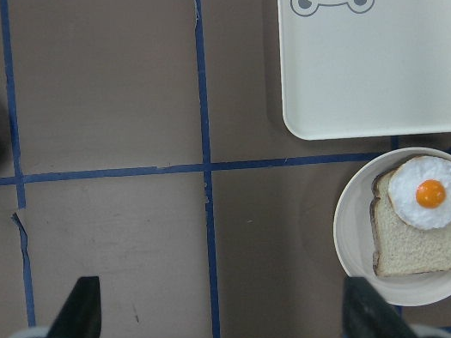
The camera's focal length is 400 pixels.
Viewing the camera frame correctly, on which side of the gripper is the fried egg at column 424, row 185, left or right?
right
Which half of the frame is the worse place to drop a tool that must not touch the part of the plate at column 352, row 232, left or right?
right
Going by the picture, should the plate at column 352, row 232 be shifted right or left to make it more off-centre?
right
